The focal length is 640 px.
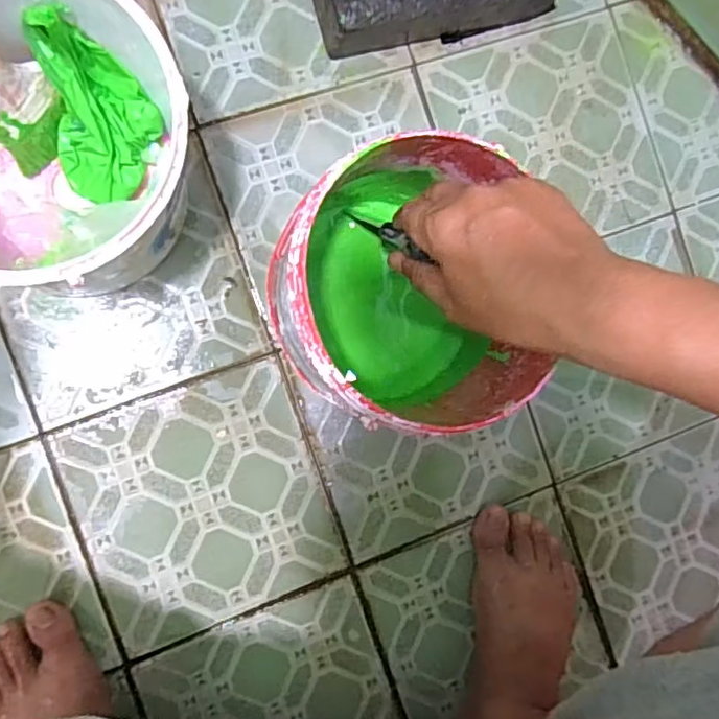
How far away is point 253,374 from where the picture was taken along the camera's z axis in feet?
1.810

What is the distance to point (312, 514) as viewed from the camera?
0.566m

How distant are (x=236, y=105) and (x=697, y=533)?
23.38 inches

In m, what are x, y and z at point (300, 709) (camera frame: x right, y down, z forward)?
(-0.053, 0.308, 0.572)

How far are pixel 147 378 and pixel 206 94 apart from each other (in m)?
0.250

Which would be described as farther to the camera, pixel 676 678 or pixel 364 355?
pixel 364 355

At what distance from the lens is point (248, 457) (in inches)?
21.76

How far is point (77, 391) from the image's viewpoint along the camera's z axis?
0.520 metres

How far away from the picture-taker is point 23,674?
501 mm

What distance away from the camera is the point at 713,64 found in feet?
2.103

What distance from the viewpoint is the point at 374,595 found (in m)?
0.579

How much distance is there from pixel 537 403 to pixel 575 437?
5.1 centimetres

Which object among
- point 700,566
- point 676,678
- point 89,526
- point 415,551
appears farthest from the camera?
point 700,566

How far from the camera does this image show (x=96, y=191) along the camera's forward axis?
0.490 meters

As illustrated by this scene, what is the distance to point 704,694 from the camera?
30.2 centimetres

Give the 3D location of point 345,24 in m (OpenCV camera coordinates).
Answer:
(-0.012, -0.270, 0.505)

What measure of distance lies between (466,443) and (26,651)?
0.405 m

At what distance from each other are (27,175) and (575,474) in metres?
0.547

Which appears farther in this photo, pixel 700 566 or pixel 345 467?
pixel 700 566

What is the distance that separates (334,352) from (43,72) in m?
0.303

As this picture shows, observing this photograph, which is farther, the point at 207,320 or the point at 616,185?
the point at 616,185

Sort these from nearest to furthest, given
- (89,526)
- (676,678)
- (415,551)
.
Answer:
(676,678), (89,526), (415,551)

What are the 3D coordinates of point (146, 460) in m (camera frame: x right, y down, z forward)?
(-0.180, 0.085, 0.534)
